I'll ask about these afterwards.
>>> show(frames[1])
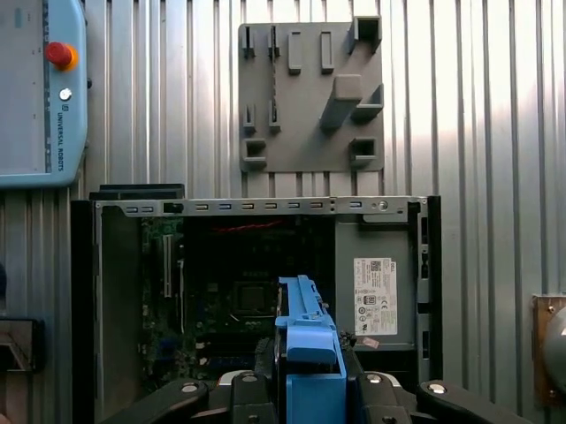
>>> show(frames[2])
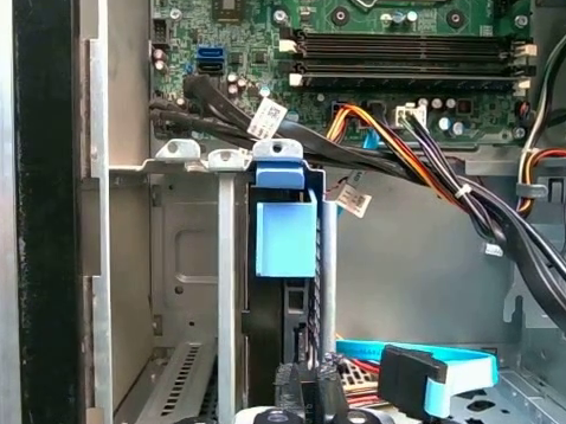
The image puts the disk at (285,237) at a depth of 16.3 centimetres.
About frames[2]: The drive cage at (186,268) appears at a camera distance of 31.8 centimetres.
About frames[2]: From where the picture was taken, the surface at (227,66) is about 29.5 centimetres away.
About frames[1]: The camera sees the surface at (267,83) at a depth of 50.1 centimetres.
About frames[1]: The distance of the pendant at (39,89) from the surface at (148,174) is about 18.4 centimetres.
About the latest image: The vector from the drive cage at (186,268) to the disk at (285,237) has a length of 17.1 centimetres.
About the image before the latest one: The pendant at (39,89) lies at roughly 47.8 centimetres from the camera.
